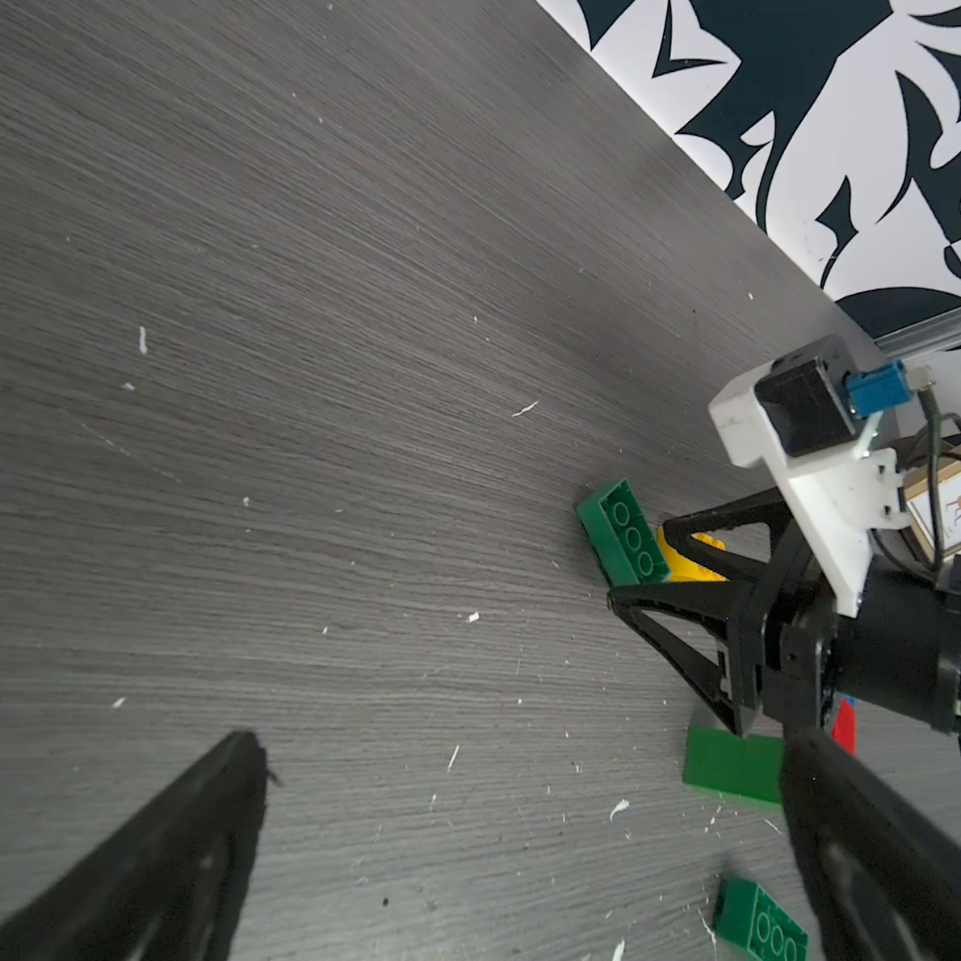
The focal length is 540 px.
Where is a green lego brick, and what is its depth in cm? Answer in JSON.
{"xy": [610, 514], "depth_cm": 31.5}
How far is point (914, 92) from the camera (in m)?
0.540
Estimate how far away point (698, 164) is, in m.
0.562
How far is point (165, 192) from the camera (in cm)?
22.1
